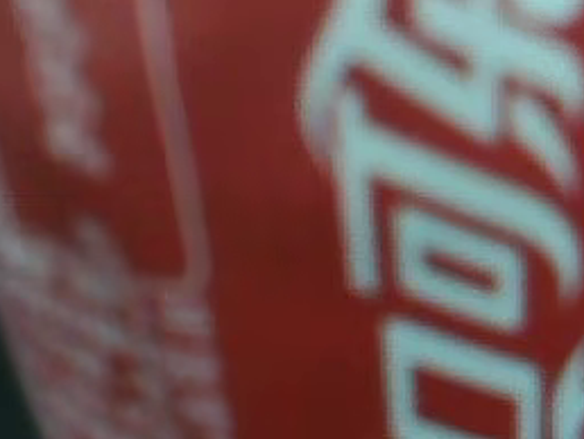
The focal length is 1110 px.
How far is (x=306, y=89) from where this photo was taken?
5.1 centimetres

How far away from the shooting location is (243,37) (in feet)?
0.165

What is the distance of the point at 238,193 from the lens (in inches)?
2.13

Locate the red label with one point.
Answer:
[410, 170]

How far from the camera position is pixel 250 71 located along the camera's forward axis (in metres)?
0.051

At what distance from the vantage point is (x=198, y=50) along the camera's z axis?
0.168ft

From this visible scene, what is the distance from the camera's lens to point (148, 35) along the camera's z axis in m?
0.051
